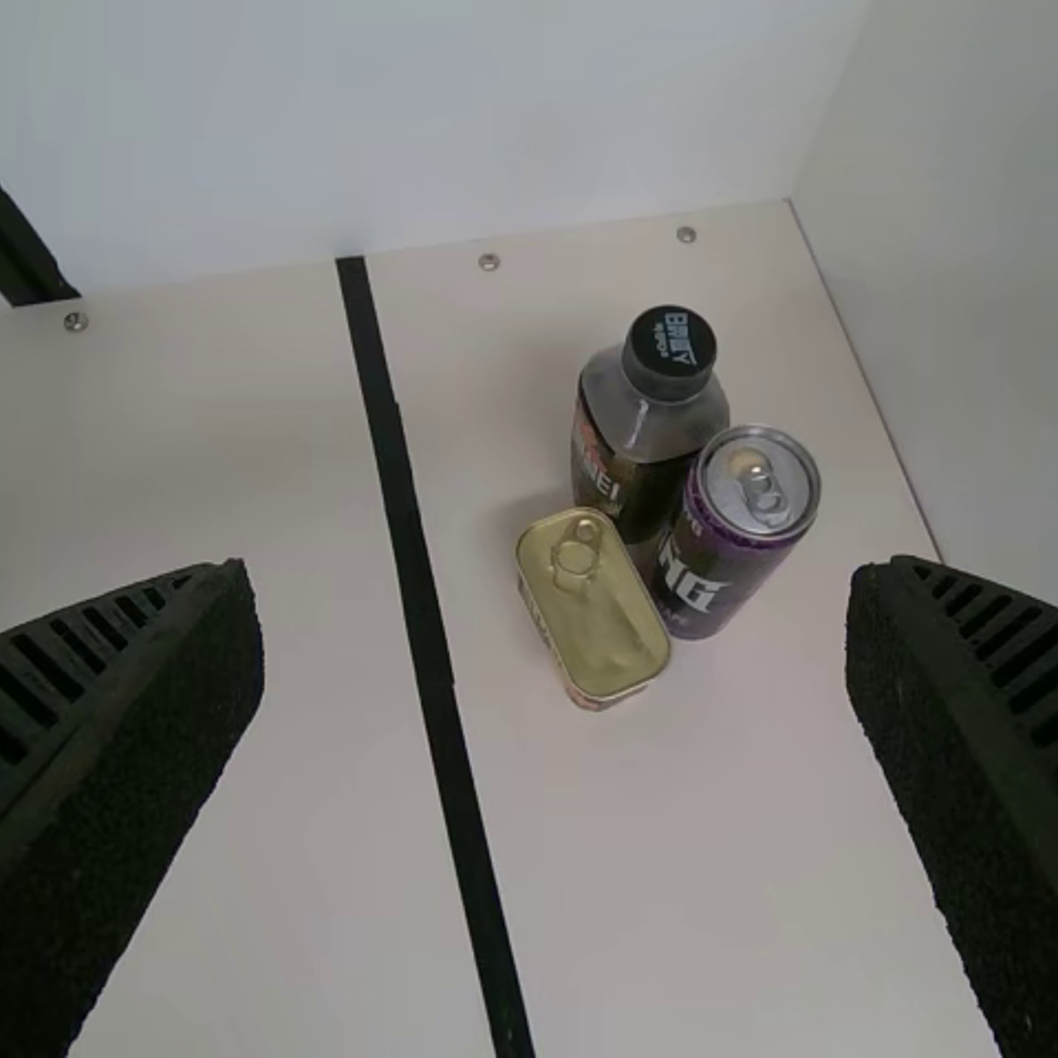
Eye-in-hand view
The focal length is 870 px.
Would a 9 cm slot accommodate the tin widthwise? yes
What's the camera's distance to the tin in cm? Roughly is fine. 44
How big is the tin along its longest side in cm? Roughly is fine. 10
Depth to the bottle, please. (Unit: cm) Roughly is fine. 40
